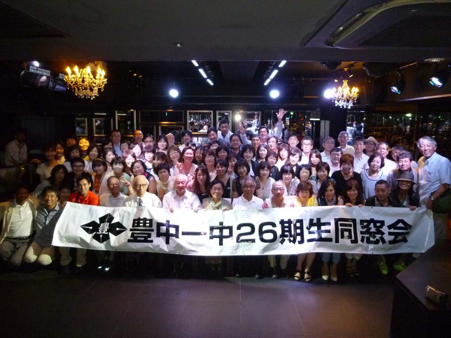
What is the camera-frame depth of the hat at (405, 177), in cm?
423.1
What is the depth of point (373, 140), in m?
5.837
